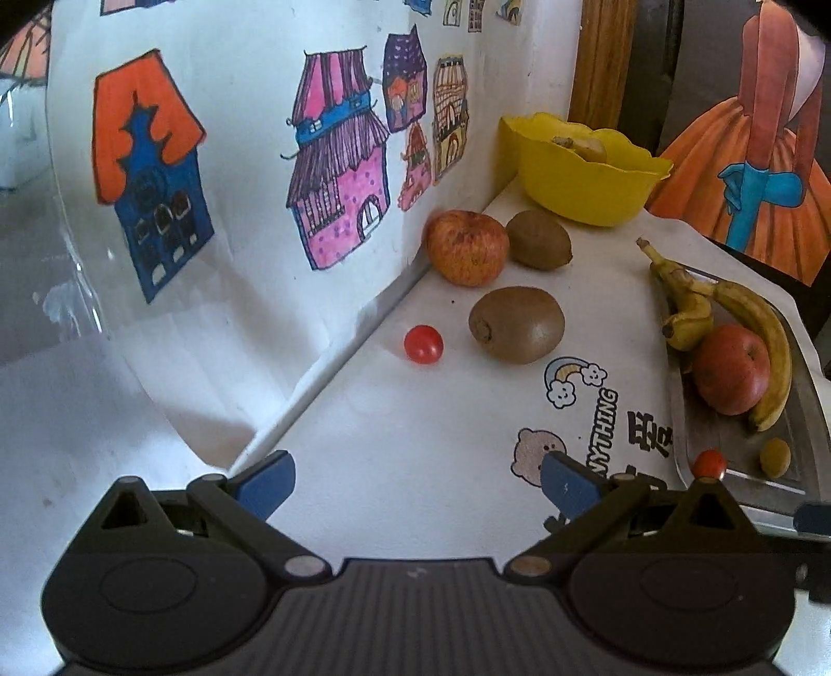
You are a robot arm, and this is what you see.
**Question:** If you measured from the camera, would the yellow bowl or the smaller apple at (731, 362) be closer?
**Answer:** smaller apple

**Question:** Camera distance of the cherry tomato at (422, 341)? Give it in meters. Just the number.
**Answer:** 0.25

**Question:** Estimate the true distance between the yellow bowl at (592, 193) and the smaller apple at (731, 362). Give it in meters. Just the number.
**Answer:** 0.24

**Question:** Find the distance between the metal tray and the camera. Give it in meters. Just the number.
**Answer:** 0.23

